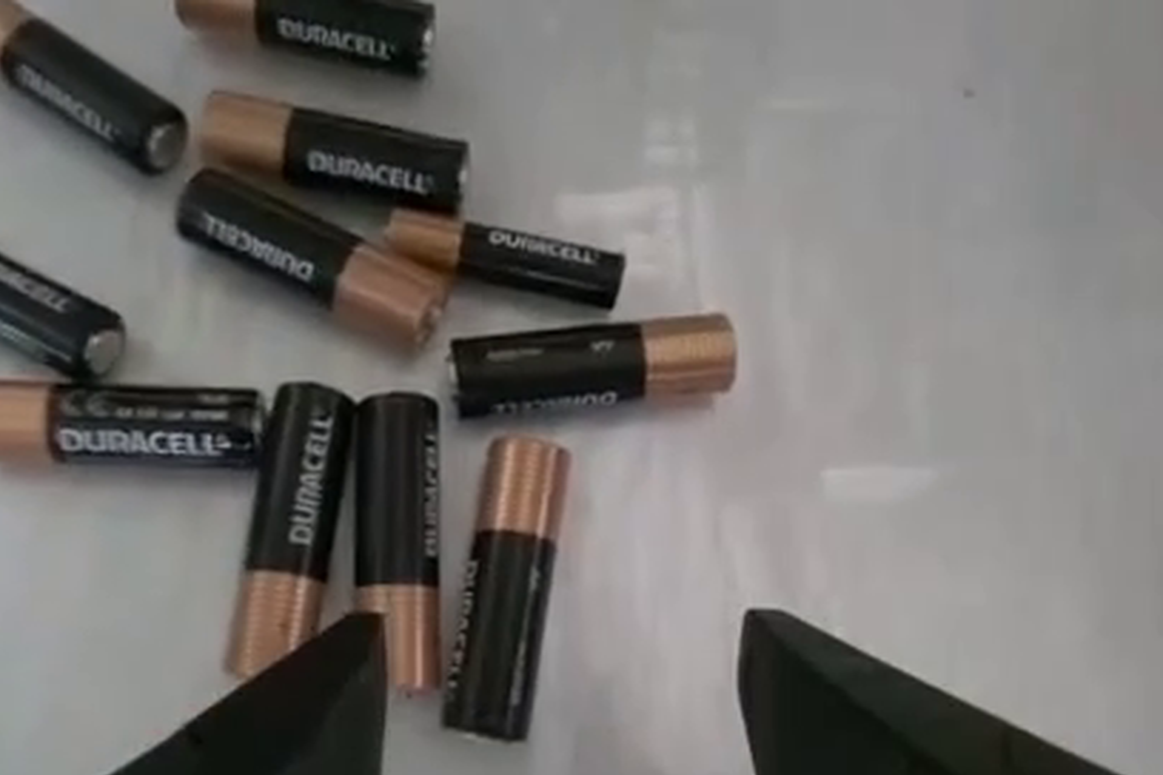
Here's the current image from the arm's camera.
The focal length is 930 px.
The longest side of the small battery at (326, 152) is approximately 48 millimetres.
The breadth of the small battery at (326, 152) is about 12 millimetres.
